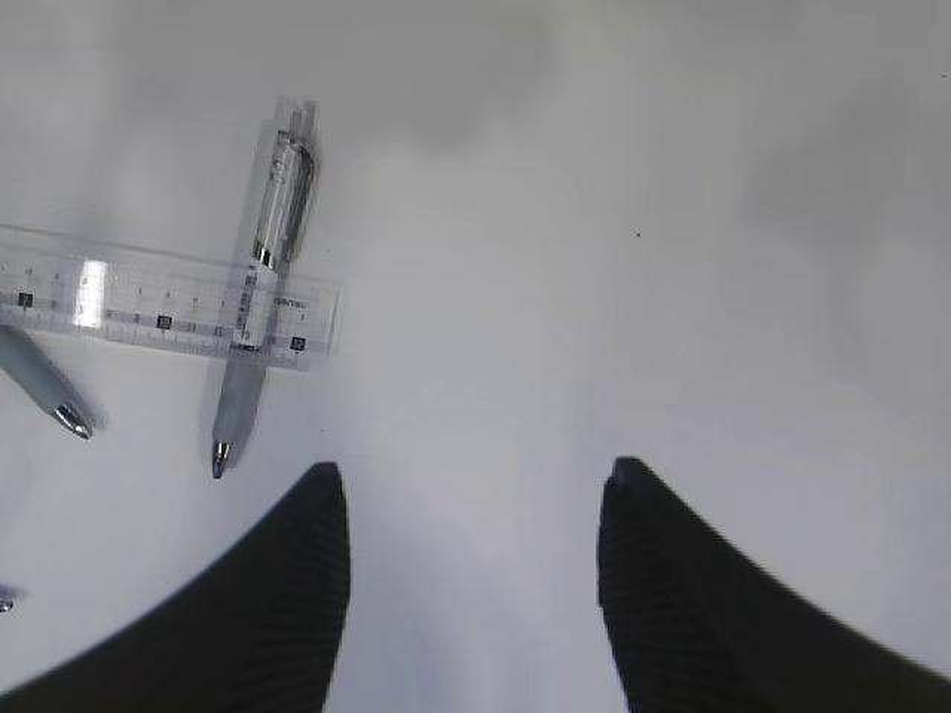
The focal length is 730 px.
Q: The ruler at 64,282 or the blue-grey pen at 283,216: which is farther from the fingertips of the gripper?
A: ruler
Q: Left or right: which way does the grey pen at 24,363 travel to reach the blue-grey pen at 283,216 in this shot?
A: right
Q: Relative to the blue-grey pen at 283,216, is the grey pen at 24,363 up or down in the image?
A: down
